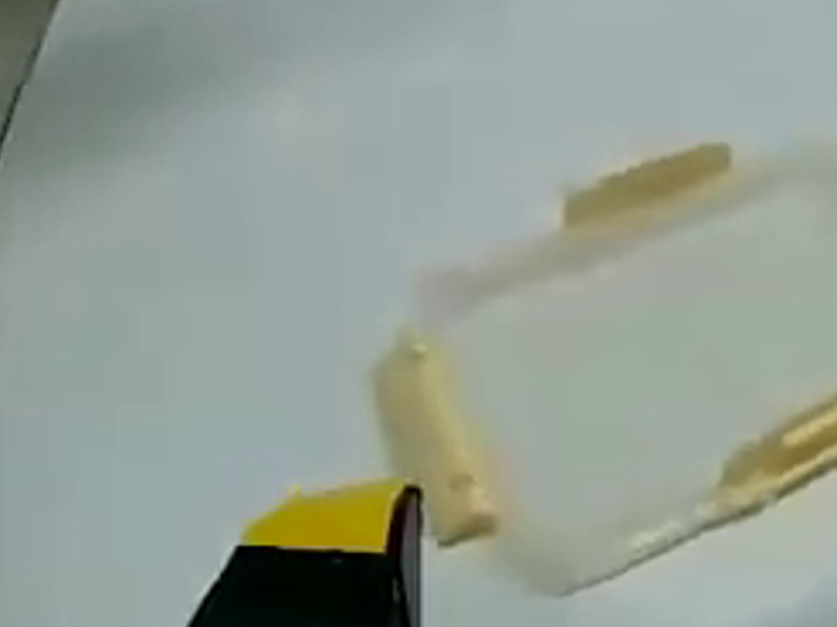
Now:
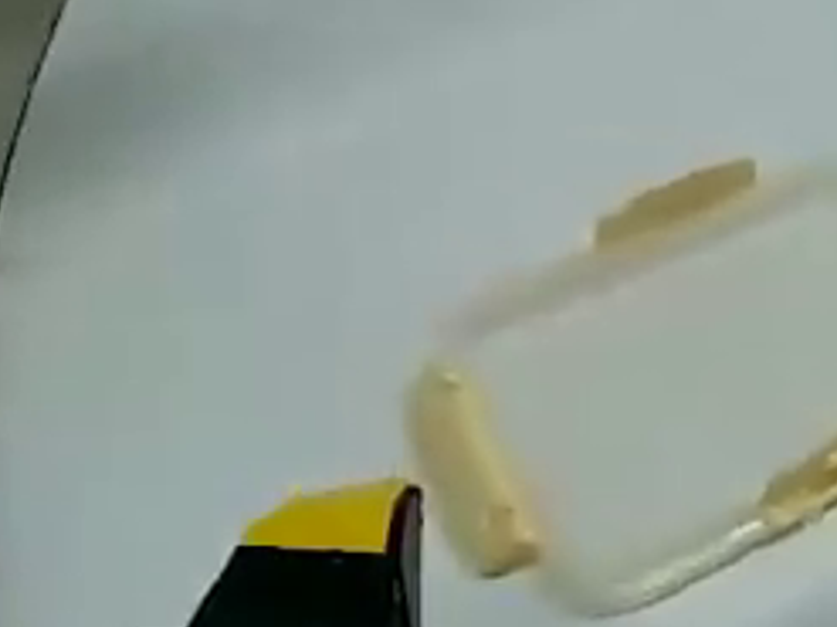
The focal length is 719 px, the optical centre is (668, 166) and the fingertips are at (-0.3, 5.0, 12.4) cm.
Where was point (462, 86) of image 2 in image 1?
[451, 70]
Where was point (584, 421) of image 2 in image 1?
[549, 396]
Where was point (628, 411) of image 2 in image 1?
[593, 388]
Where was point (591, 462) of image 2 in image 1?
[554, 437]
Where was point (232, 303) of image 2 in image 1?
[216, 277]
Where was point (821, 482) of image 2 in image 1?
[777, 464]
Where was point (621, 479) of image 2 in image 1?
[584, 454]
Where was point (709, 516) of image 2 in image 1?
[673, 494]
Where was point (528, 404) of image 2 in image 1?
[495, 377]
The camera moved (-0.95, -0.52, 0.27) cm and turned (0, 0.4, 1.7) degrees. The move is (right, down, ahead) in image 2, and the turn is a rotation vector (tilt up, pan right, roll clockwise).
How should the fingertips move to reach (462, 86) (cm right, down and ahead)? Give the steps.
Match in image 1: (451, 70)
Lens distortion: too large to triangulate
Estimated depth ≈ 31.4 cm
Right of the camera ≈ -9.3 cm
Down from the camera ≈ -3.6 cm
Offset = (right, down, depth) − fingertips = (-9.3, -3.6, 31.4) − (-0.3, 5.0, 12.4) = (-9.0, -8.6, 19.0) cm
Between the fingers? no
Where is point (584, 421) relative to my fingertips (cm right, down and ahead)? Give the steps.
Match in image 1: (549, 396)
Lens distortion: small
Corrected for the turn = (549, 396) rotated by (0, -0.4, -1.7) degrees = (551, 400)
Shift in x = 551 − 584 = -33 px
Pixels from centre = 551 − 668 = -117 px
Depth = (focal length × move right − pixels from centre × move ahead) ÷ shift = (719 × (-0.95) − (-117) × 0.27) ÷ (-33) = (-683.05 − (-31.59)) ÷ (-33) = -651.46 ÷ (-33) = 19.7 cm
Right of the camera ≈ -2.4 cm
Down from the camera ≈ 7.3 cm
Offset = (right, down, depth) − fingertips = (-2.4, 7.3, 19.7) − (-0.3, 5.0, 12.4) = (-2.1, 2.3, 7.3) cm
Between the fingers? no
